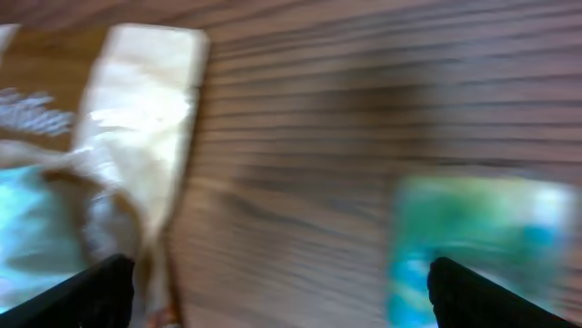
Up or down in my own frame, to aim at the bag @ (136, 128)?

Up

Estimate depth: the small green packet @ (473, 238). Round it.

10 centimetres

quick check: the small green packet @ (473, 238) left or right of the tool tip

Right

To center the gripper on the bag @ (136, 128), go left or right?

Left

